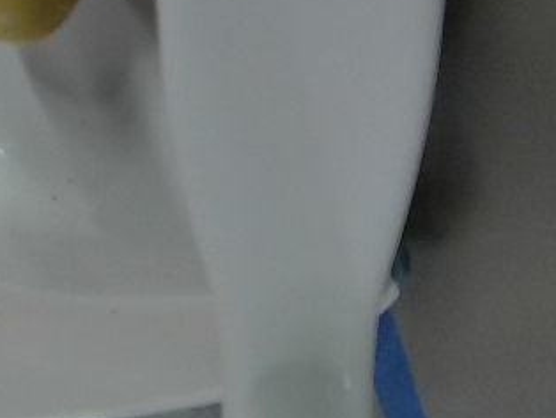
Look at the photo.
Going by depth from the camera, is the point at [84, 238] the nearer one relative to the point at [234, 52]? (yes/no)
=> No
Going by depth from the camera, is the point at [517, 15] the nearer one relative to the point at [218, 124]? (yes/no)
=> No
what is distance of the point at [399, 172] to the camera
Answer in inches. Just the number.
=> 4.8
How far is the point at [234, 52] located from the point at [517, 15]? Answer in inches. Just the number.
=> 2.4
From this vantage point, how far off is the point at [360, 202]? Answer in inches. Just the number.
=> 4.8
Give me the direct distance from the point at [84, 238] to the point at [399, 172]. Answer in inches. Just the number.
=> 4.4
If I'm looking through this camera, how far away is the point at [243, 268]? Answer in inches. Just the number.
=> 4.8
